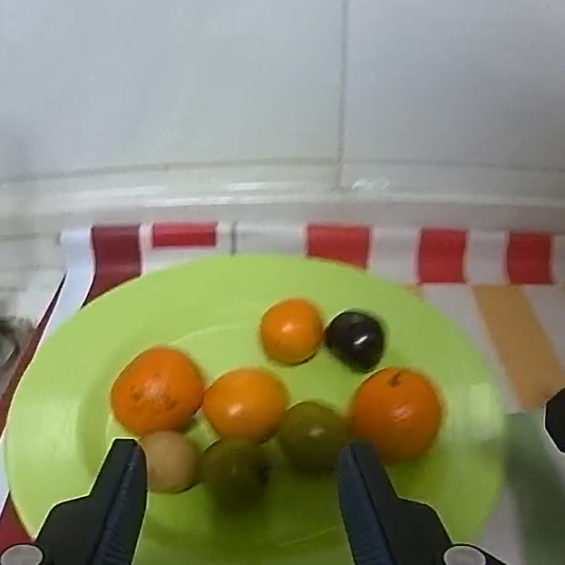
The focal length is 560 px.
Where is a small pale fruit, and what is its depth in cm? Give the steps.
Position in the image: (170, 462)
Endpoints: (165, 433), (177, 492)
Apparent size = sqrt((177 - 165)**2 + (492 - 433)**2) = 60 px
Physical size ~ 2.4 cm
Depth = focal length * physical size / apparent size = 560 * 2.4 / 60 = 22.4 cm
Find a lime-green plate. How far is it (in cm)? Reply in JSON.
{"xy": [66, 423], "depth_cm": 23.7}
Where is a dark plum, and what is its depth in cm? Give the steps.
Position in the image: (356, 339)
Endpoints: (332, 319), (382, 357)
Apparent size = sqrt((382 - 332)**2 + (357 - 319)**2) = 63 px
Physical size ~ 3.1 cm
Depth = focal length * physical size / apparent size = 560 * 3.1 / 63 = 27.6 cm
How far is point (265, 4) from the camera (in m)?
0.279
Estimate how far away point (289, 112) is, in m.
0.320
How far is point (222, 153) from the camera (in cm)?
33.7
